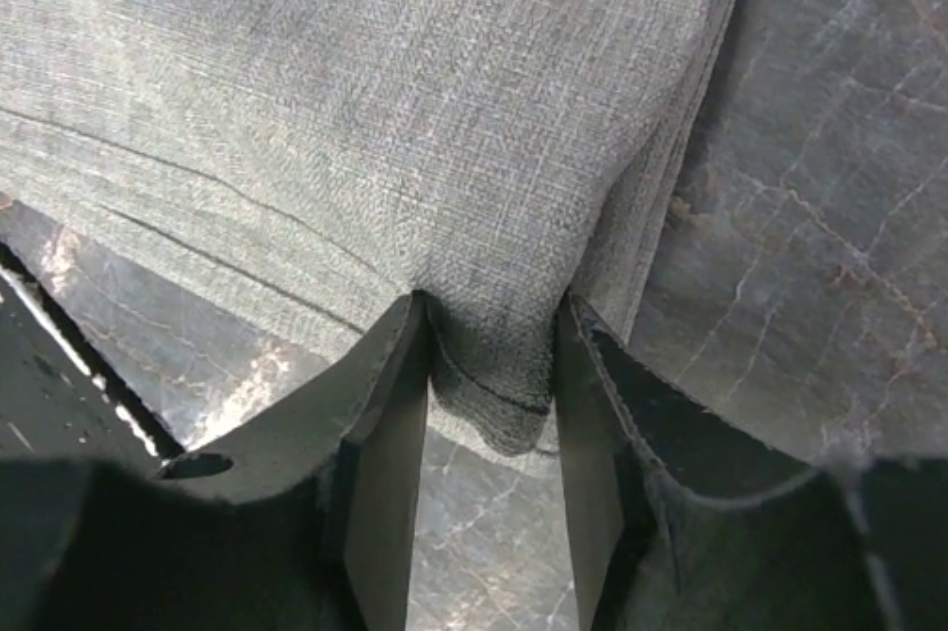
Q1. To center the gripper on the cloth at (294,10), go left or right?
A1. left

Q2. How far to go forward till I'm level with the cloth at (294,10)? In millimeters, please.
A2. 59 millimetres

